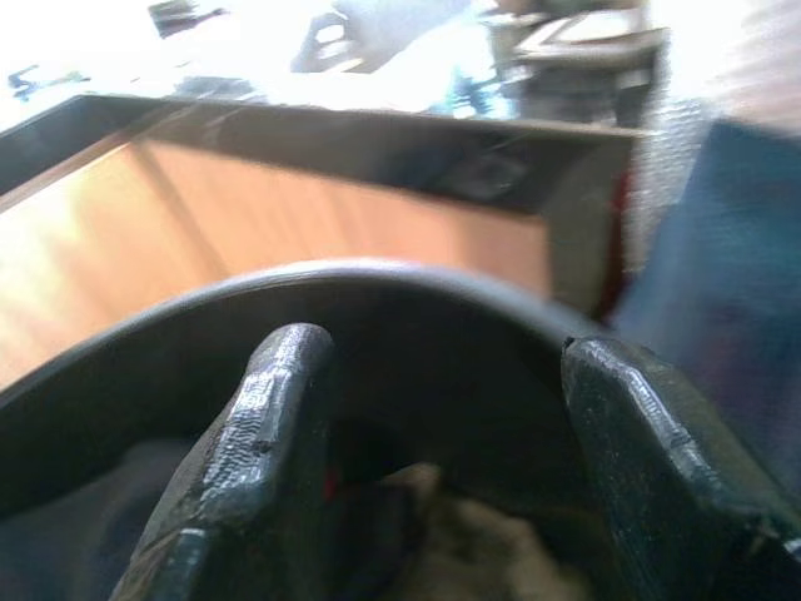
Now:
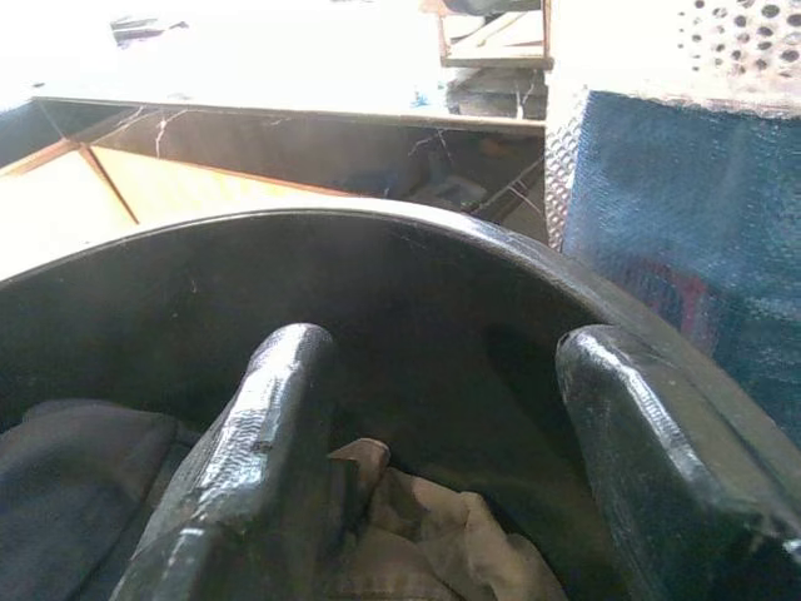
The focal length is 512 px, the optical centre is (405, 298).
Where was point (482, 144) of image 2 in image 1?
[556, 152]
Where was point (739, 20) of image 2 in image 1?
out of view
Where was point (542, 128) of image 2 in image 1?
[624, 140]
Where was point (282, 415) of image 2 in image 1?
on the gripper
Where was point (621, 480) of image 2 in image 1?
on the gripper
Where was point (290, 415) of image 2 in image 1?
on the gripper
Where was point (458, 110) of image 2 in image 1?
[530, 117]
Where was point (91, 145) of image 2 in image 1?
[142, 136]
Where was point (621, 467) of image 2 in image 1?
on the gripper
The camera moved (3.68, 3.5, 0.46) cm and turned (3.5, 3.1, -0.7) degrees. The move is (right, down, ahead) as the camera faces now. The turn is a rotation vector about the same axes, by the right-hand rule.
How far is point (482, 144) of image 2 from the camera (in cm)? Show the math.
Same point in image 1: (556, 152)
Lens distortion: small
Corrected for the turn = (556, 152) rotated by (-3.5, -3.1, 0.7) degrees = (526, 189)
Disparity in y = 189 − 144 = 45 px
Pixels from centre = 189 − 298 = -109 px
Depth = (focal length × move down − pixels from centre × move ahead) ÷ disparity = (512 × 3.5 − (-109) × 0.46) ÷ 45 = (1792 − (-50.14)) ÷ 45 = 1842.14 ÷ 45 = 40.9 cm
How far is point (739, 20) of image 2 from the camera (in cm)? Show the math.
Same point in image 1: out of view, so can't triangulate
Depth by eye ≈ 17.2 cm
